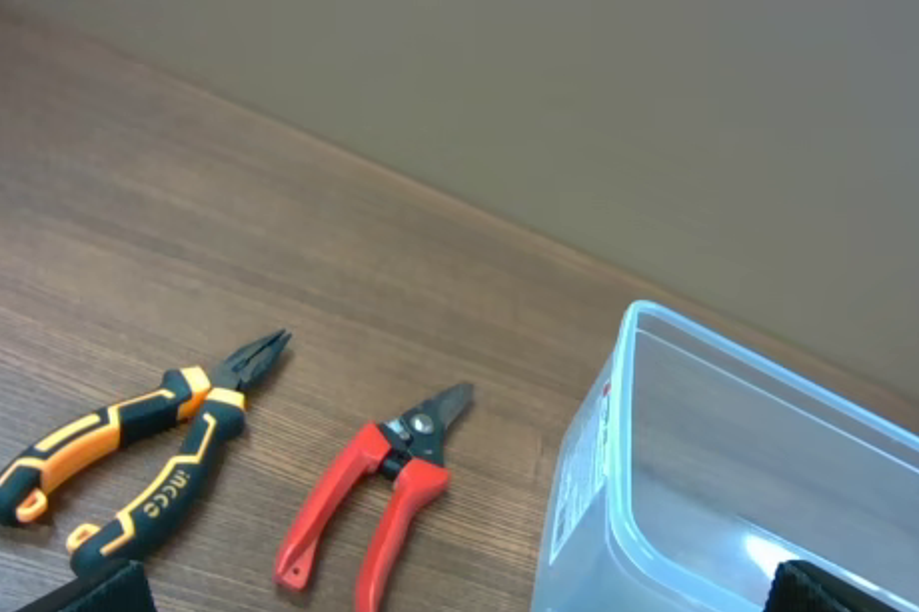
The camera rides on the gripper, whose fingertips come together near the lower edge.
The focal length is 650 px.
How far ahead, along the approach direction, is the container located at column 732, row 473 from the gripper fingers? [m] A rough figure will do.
0.24 meters

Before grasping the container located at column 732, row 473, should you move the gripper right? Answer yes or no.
yes

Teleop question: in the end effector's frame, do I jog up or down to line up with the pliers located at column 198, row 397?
down

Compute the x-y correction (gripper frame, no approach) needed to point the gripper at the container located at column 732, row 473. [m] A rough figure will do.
0.15 meters to the right, 0.15 meters down

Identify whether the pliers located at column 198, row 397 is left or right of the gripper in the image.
left

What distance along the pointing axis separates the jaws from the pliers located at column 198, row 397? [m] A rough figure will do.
0.18 meters

